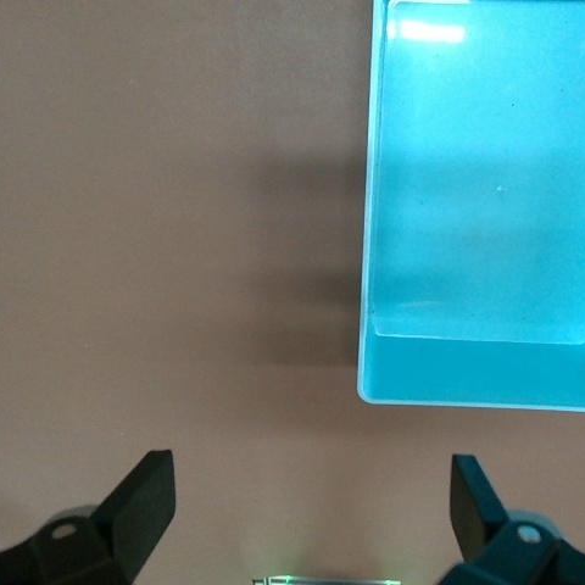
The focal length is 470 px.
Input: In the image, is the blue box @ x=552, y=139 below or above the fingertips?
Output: In the image, the blue box @ x=552, y=139 is above the fingertips.
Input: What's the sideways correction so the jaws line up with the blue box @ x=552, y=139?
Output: 7.4 inches right, more or less.
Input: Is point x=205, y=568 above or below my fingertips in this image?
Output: In the image, point x=205, y=568 is below the fingertips.
